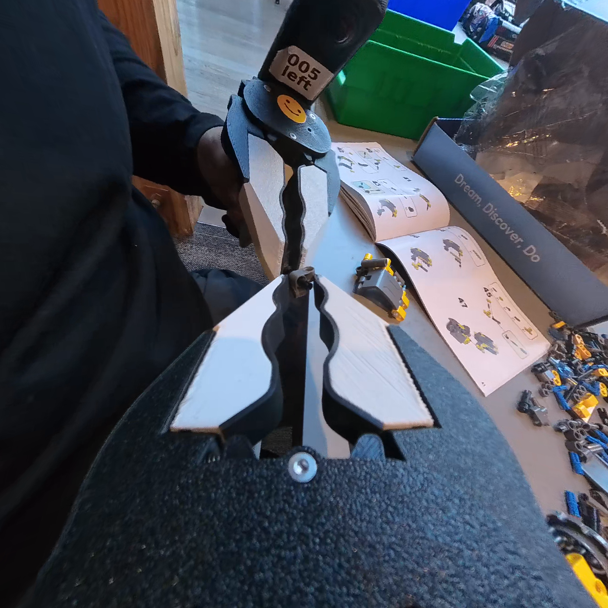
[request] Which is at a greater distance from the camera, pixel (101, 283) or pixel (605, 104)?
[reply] pixel (605, 104)
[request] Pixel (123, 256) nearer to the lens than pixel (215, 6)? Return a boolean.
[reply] true
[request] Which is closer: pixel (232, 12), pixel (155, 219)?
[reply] pixel (155, 219)
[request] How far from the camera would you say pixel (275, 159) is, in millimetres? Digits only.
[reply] 173
